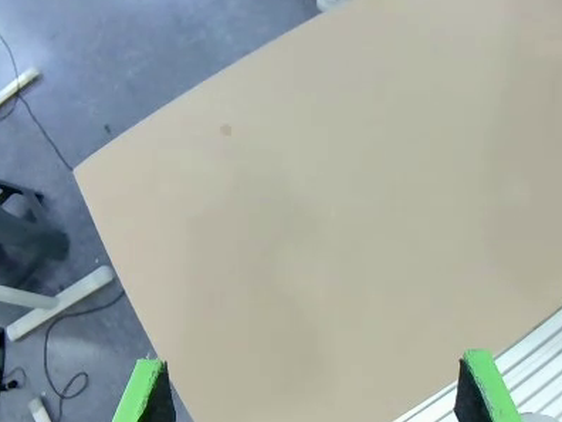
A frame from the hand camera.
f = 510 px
**Report the depth value at the point at x=339, y=365. Answer in feet.**
2.2 feet or so.

**quick q: the point at x=83, y=290 farther from cam than the point at x=29, y=12? (yes/no)**
No.

**Depth reading at the point at x=349, y=141 (feet)?**
The point at x=349, y=141 sits about 2.5 feet away.

**Estimate the camera's range to the point at x=91, y=6. Answer in feet.**
Somewhere near 6.9 feet.

**How far into the scene is the point at x=124, y=201, counting from the camera (feet)?**
Looks like 2.6 feet.

**How far off is the point at x=88, y=301 from whoever took this picture (feet)?**
Around 5.7 feet.

